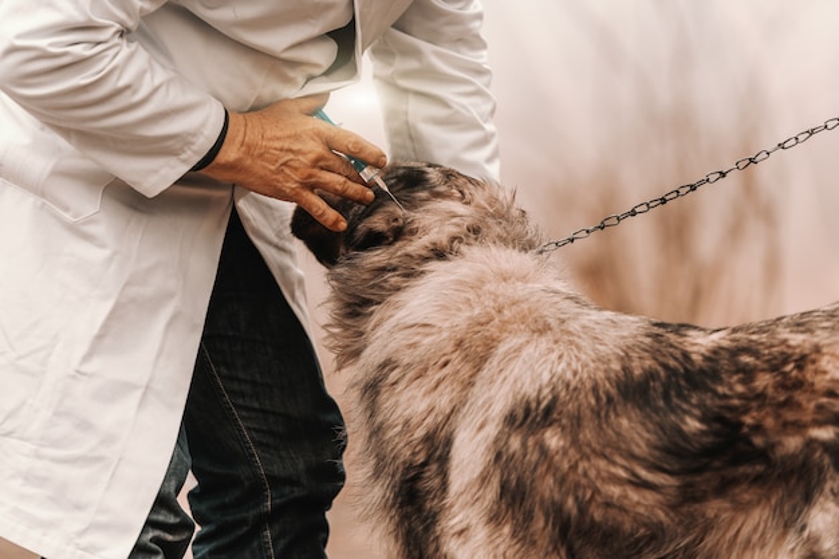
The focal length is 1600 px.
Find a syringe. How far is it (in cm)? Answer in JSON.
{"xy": [362, 165], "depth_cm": 154.0}
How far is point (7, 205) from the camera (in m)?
1.453
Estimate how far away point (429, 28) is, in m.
1.621
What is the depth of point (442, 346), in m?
1.395
